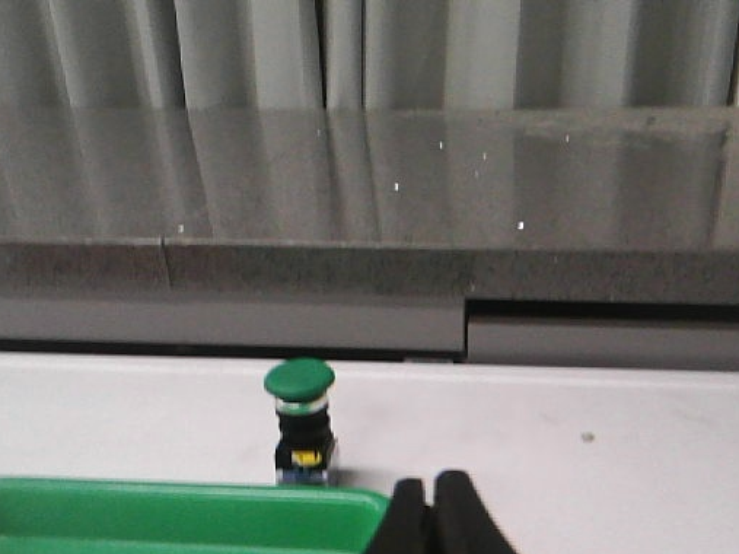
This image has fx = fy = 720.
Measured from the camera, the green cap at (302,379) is 38.6 cm away.
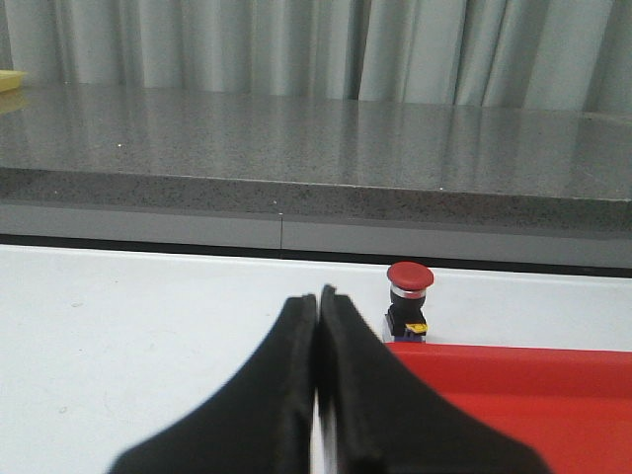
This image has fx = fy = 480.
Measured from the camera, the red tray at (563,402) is 37.5 cm away.
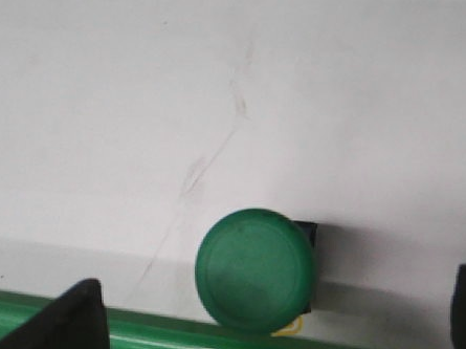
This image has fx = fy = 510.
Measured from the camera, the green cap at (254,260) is 16.4 cm away.
